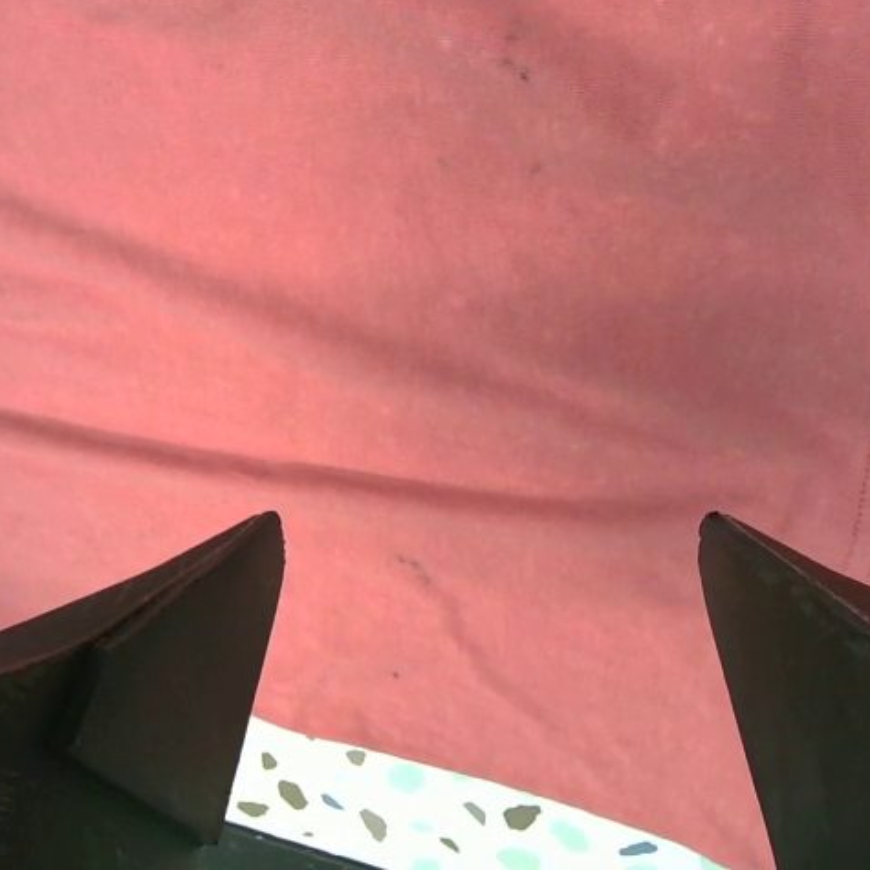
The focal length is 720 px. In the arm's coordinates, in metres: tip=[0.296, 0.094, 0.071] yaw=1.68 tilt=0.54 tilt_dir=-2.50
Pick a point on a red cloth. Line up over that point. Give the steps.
Red cloth: pixel (484, 284)
Spot straight below the gripper: (556, 419)
Offset right in the image ≈ -0.021 m
Offset up in the image ≈ 0.038 m
Image right, in the arm's axes = (cos(yaw), sin(yaw)) = (cos(1.68), sin(1.68)) = (-0.109, 0.994)
Image up, in the arm's axes = (-sin(yaw), cos(yaw)) = (-0.994, -0.109)
Move = offset right * image right + offset up * image up = -0.021 * (-0.109, 0.994) + 0.038 * (-0.994, -0.109) = (-0.035, -0.025) m
New position = tip + move = (0.296, 0.094) + (-0.035, -0.025) = (0.261, 0.069) m
Distance to move = sqrt((-0.035)^2 + (-0.025)^2) = 0.043 m
Lined up before moving (within 0.02 m)? 0.043 >= 0.02, so no
